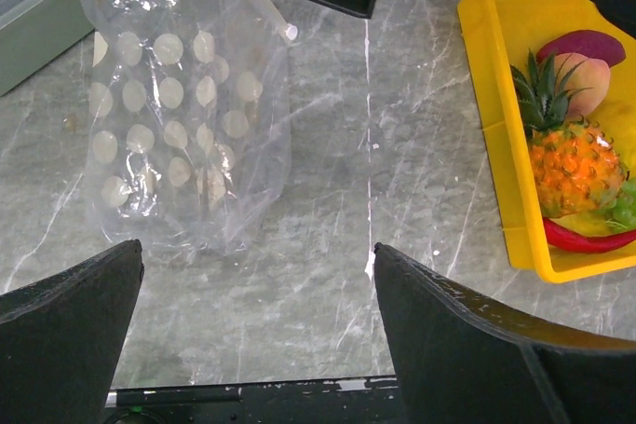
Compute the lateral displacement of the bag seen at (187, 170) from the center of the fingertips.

8.2 centimetres left

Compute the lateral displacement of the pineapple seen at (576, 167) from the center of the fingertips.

32.1 centimetres right

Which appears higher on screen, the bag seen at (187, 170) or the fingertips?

the bag seen at (187, 170)

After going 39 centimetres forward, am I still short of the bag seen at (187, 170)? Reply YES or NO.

NO

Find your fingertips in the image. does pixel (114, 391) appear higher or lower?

lower

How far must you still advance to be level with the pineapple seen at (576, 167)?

approx. 21.3 centimetres

